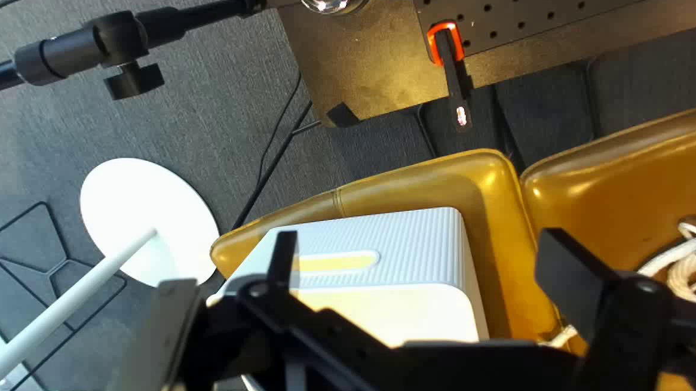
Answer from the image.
measured depth of the spot at (x=382, y=205) = 0.580 meters.
the spot at (x=520, y=331) distance from lens = 0.599 meters.
closer to camera (the spot at (x=77, y=181) vs the spot at (x=70, y=370)) = The spot at (x=77, y=181).
farther target (the spot at (x=602, y=10), the spot at (x=331, y=233)) = The spot at (x=331, y=233).
the spot at (x=285, y=51) observed depth = 1.291 meters.
the spot at (x=70, y=370) ↔ the spot at (x=602, y=10) distance = 2.937 meters.
distance between the spot at (x=77, y=181) and the spot at (x=382, y=205) = 1.631 meters.
estimated 3D distance, the spot at (x=285, y=51) to the spot at (x=331, y=233) = 0.885 meters.
